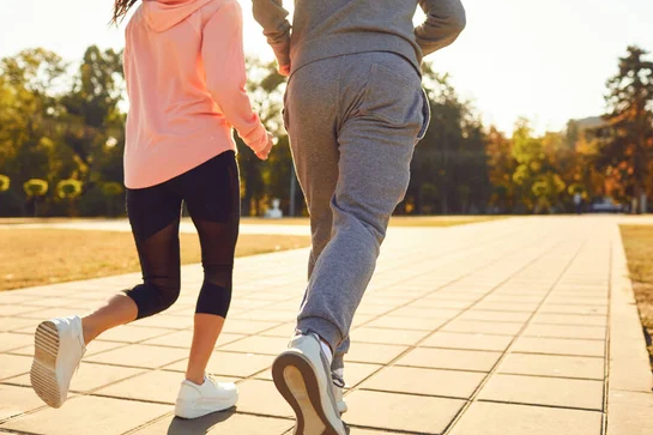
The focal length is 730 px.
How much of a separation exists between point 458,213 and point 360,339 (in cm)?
6171

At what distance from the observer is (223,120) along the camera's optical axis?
2.63 metres

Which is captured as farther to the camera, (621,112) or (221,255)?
(621,112)

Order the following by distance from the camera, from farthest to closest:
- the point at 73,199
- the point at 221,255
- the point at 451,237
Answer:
the point at 73,199 > the point at 451,237 > the point at 221,255

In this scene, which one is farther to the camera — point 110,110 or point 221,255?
point 110,110

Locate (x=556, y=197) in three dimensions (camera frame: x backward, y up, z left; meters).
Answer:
(-65.41, 1.81, -20.40)

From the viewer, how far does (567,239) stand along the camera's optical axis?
52.8 feet

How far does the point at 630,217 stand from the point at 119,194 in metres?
31.1

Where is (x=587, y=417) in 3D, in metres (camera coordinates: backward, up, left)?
(-2.69, -0.73, -0.95)

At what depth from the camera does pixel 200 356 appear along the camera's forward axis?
2658 mm

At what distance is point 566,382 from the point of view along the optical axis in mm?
3223

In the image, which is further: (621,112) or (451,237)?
(621,112)

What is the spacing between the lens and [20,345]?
3895mm

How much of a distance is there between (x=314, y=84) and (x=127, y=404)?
1441 millimetres

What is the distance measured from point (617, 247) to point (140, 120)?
12.3 meters

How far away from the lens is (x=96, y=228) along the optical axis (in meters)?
21.7

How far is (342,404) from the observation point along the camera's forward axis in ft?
8.37

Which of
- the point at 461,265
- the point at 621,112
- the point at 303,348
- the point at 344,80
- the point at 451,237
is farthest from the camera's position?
the point at 621,112

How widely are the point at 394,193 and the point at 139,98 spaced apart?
1.08 m

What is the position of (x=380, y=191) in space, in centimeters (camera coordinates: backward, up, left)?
(-215, 8, -16)

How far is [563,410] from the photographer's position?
2.78 metres

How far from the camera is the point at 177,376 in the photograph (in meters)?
3.27

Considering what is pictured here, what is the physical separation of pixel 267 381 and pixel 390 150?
145 cm
